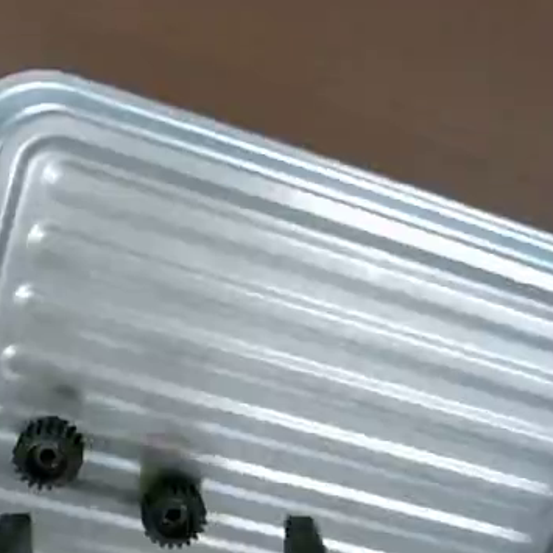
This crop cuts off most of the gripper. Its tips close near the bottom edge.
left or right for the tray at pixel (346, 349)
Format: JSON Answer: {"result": "right"}
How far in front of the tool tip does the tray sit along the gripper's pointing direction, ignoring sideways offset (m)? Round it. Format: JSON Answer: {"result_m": 0.05}
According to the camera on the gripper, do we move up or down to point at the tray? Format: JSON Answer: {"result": "up"}
